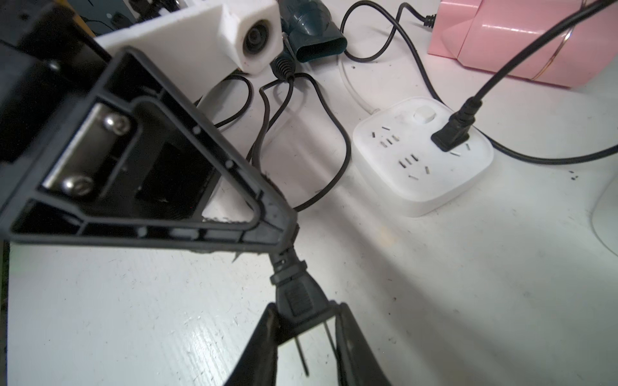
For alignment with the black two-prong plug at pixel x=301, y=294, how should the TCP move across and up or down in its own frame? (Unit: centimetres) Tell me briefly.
Move the gripper 0.3 cm left and 1.4 cm up.
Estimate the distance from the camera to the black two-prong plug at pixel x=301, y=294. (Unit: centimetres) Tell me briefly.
8.7 cm from the camera.
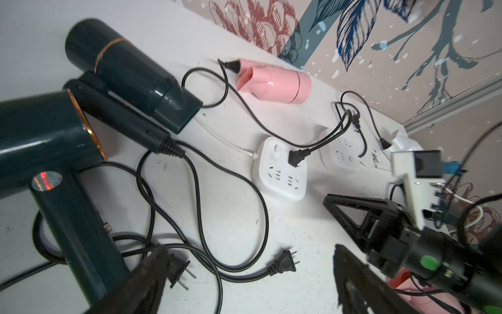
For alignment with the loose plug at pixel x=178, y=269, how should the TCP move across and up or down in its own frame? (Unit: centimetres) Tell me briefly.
Move the gripper 8.2 cm left and 11.4 cm down.
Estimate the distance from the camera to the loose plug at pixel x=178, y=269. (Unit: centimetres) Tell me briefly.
20.2 cm from the camera.
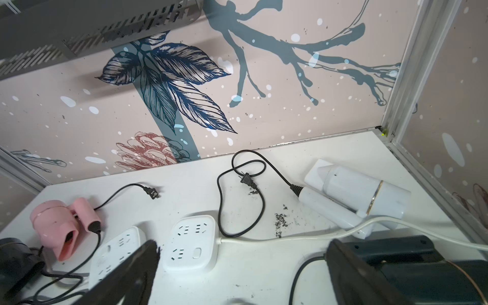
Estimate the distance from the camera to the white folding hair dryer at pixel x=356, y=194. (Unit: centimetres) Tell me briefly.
29.7 cm from the camera.
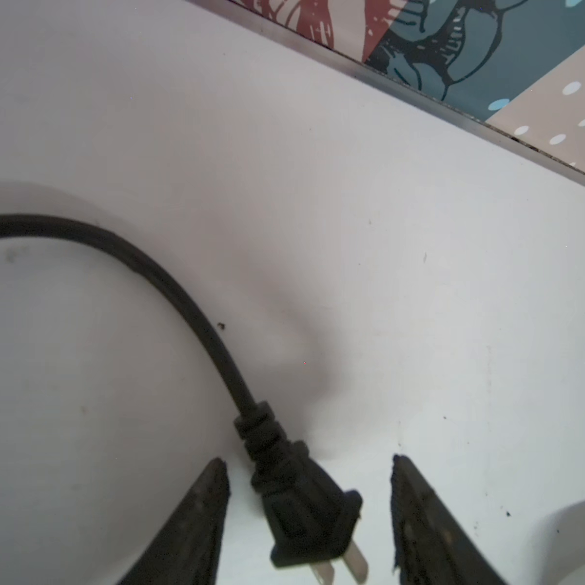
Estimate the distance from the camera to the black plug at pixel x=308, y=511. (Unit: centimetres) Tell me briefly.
8.7 cm from the camera.
